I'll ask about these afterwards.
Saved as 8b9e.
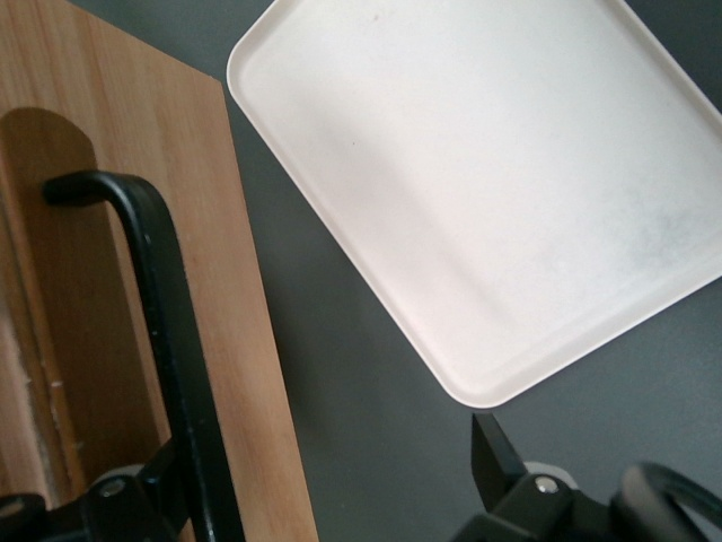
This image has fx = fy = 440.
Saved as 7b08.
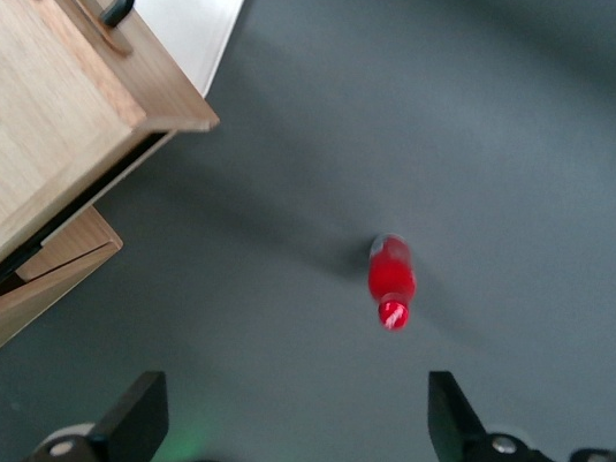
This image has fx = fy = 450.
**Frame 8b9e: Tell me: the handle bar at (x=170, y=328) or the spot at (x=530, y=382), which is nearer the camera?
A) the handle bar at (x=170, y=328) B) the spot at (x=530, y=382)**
A

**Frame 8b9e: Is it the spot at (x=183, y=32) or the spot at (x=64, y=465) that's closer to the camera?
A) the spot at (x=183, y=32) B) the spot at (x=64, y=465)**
B

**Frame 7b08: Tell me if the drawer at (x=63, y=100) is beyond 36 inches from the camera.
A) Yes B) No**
B

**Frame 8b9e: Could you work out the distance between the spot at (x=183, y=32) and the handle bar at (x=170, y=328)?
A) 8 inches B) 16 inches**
B

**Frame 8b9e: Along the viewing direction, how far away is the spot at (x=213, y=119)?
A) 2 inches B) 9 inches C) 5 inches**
B

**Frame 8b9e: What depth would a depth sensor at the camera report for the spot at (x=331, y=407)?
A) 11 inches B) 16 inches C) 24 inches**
B

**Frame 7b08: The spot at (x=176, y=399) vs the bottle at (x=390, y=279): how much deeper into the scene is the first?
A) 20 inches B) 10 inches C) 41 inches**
B

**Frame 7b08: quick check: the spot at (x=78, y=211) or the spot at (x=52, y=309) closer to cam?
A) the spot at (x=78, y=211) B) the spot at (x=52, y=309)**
A

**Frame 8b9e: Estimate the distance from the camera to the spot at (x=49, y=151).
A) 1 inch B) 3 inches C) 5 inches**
C

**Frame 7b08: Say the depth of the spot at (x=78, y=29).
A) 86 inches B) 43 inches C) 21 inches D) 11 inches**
D

